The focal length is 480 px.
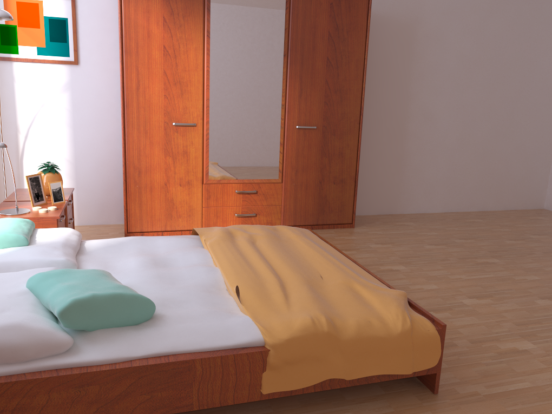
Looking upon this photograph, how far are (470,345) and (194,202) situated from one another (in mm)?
2377

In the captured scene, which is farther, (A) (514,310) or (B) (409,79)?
(B) (409,79)

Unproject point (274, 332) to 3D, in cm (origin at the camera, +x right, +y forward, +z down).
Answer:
(0, 166, 43)

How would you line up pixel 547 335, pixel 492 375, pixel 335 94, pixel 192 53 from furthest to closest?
pixel 335 94, pixel 192 53, pixel 547 335, pixel 492 375

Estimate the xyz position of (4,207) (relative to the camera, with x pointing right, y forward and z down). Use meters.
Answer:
(-1.62, 2.85, 0.00)

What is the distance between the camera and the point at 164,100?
12.1ft

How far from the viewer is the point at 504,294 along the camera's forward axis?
9.68 feet

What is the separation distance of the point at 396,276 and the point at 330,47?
1.98m

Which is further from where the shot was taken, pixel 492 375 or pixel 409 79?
pixel 409 79

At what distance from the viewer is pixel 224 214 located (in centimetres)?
402

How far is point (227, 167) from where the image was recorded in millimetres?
3927

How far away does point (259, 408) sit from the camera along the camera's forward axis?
69.3 inches

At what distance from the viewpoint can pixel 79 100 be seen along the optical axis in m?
3.92

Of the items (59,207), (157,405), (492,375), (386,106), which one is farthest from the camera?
(386,106)

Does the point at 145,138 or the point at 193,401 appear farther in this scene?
the point at 145,138

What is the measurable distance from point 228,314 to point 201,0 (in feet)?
8.76

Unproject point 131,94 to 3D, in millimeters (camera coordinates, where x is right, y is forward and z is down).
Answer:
(-1084, 3594, -843)

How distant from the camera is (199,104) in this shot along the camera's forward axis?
3.76m

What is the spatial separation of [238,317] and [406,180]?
3.62 metres

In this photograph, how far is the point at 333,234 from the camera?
418 cm

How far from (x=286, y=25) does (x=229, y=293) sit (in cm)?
256

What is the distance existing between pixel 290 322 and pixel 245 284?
0.38 meters

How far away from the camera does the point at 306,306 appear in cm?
182
